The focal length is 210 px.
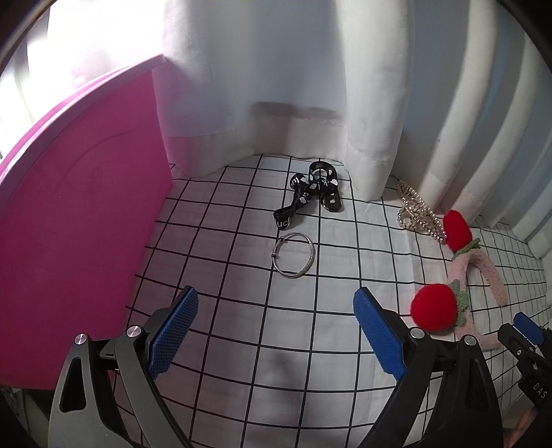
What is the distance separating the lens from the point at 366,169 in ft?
0.776

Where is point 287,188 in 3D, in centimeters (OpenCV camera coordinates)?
(1.5, -5.7, 28.0)

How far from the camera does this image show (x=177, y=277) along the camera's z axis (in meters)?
0.202

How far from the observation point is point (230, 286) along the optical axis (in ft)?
0.656

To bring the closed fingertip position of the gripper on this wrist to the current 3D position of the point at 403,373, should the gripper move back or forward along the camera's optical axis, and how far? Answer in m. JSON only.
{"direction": "back", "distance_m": 0.080}

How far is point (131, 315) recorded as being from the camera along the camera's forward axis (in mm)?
172

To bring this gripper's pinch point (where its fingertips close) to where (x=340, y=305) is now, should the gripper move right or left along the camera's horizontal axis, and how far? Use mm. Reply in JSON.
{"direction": "right", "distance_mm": 63}

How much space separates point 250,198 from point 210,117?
11.8 cm

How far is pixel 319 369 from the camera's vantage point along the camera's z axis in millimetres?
156

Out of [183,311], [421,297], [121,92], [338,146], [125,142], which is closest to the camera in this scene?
[183,311]

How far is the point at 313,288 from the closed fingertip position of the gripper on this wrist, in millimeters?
83

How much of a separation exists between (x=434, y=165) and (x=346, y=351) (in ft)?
0.820

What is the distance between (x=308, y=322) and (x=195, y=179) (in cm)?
24.1

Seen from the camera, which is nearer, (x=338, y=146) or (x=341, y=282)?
(x=341, y=282)

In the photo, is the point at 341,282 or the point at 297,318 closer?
the point at 297,318

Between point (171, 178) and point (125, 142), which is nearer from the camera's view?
point (125, 142)

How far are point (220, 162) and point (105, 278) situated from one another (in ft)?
0.723

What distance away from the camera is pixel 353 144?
23.5 centimetres

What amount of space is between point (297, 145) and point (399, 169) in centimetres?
17.2

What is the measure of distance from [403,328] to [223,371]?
0.154 metres

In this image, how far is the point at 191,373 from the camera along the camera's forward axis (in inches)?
5.79

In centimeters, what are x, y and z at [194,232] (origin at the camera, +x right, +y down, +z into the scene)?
(-9.5, 0.2, 23.5)

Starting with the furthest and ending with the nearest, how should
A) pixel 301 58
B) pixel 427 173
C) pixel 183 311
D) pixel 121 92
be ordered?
pixel 427 173, pixel 301 58, pixel 121 92, pixel 183 311

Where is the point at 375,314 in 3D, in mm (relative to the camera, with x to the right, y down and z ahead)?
(46, 39, 84)

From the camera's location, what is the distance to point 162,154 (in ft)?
0.750

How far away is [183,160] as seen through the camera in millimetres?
268

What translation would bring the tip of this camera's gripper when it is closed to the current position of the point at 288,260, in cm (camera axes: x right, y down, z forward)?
(1.4, -0.4, 8.8)
